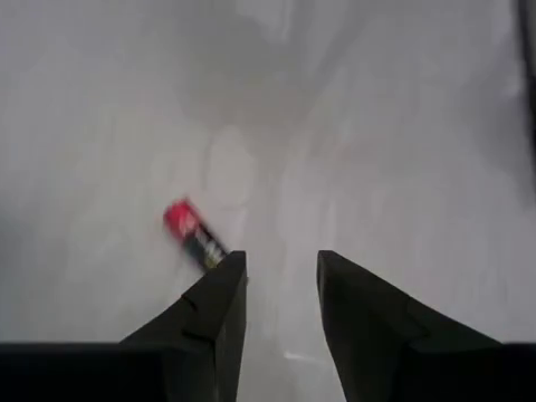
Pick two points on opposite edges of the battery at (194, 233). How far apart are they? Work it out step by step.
Physical size ≈ 1.6 cm
Endpoints: (179, 245), (206, 225)
Apparent size = √((206 - 179)² + (245 - 225)²) = 34 px
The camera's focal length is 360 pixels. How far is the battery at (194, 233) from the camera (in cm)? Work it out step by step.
Distance from the camera = focal length × physical size / apparent size = 360 × 1.6 / 34 = 16.9 cm
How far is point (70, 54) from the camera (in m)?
0.20
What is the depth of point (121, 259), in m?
0.17
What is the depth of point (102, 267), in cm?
16.7
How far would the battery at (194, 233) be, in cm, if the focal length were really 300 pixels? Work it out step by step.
Distance from the camera = focal length × physical size / apparent size = 300 × 1.6 / 34 = 14.1 cm
